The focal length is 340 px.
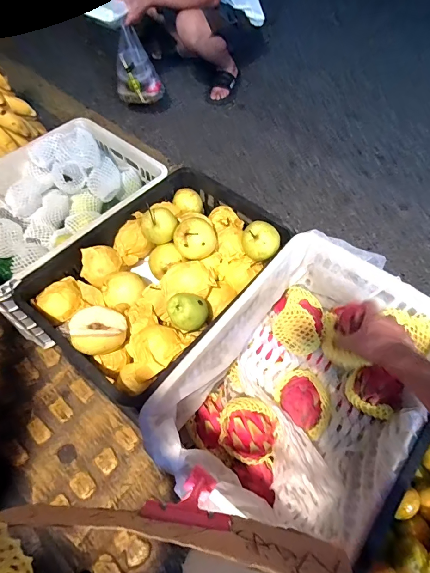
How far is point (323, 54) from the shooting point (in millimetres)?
2042

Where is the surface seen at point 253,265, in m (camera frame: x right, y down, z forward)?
(0.082, -0.046, 0.730)

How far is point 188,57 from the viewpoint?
1.919m

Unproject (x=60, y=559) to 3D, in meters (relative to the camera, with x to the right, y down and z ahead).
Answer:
(-0.289, 0.513, 0.645)

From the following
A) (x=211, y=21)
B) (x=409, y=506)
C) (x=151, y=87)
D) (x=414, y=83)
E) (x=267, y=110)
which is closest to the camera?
(x=409, y=506)

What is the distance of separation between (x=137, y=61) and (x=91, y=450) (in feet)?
4.763

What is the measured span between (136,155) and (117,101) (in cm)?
112.5

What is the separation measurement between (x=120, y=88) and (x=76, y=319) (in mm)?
1333

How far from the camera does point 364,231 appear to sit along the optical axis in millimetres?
1281

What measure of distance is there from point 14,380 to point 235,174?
109.1cm

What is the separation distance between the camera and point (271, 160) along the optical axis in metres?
1.496

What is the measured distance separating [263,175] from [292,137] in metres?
0.307

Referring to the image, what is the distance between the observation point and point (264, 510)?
50.7 centimetres

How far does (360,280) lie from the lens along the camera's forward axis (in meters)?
0.685

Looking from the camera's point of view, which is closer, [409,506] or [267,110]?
[409,506]

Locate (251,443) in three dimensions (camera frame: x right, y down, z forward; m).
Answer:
(0.066, 0.283, 0.619)

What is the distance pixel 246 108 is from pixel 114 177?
1099 millimetres

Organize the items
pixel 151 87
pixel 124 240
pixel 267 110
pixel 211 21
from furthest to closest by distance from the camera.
pixel 267 110
pixel 151 87
pixel 211 21
pixel 124 240

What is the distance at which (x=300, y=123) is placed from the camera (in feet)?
5.406

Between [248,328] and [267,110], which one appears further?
[267,110]

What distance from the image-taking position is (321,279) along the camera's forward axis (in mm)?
774

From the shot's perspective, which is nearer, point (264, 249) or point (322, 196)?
point (264, 249)

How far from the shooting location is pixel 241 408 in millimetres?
635
